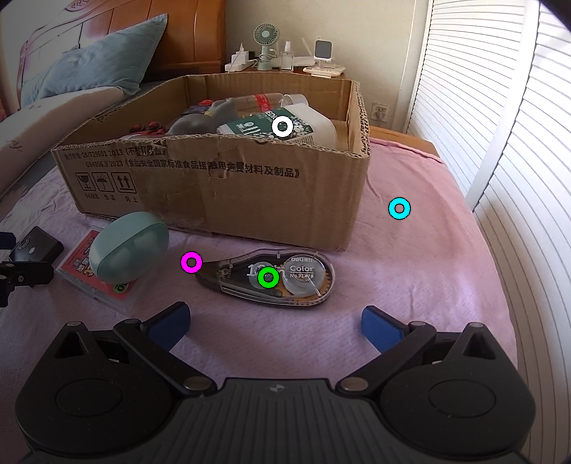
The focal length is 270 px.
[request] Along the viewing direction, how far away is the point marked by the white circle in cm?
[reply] Approximately 19.1 cm.
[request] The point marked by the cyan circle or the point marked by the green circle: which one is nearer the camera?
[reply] The point marked by the green circle.
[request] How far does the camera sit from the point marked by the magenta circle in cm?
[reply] Approximately 17.5 cm.
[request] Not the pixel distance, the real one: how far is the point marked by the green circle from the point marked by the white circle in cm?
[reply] Approximately 11.6 cm.
